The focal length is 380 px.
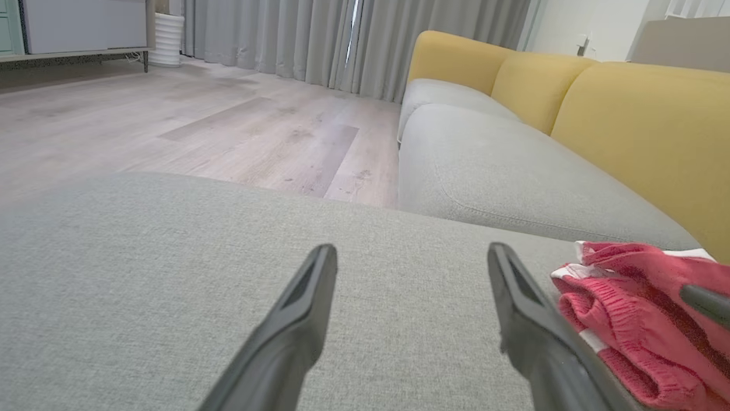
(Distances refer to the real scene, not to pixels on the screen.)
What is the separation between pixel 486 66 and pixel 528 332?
2.881 metres

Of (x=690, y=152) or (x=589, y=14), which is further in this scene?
(x=589, y=14)

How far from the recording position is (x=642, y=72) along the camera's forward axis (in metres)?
1.105

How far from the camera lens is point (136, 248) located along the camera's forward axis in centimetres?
30.2

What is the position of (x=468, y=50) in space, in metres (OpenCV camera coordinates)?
(0.726, -1.085, 2.640)

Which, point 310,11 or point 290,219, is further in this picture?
point 310,11

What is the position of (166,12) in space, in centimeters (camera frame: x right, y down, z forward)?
(-143.8, -140.7, 296.6)

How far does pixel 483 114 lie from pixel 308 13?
8.536ft

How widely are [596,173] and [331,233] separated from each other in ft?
2.739

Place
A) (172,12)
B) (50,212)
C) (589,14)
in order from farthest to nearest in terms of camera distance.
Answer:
(172,12) → (589,14) → (50,212)

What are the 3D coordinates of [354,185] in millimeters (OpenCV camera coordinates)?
(-38, -76, 1511)

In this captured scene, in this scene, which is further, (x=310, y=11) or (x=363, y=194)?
(x=310, y=11)

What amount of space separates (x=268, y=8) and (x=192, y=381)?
3.834 m

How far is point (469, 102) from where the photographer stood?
180.4 cm

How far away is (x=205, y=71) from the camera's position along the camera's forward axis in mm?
3162

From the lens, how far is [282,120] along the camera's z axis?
87.86 inches

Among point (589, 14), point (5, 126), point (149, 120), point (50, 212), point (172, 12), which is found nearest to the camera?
point (50, 212)

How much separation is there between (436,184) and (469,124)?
0.514 metres

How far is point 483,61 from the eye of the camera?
2637 mm

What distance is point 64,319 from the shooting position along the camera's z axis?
0.230 metres

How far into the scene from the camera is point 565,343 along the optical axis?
6.4 cm

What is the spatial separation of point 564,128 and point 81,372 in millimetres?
1647

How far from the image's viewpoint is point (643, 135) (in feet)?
3.212
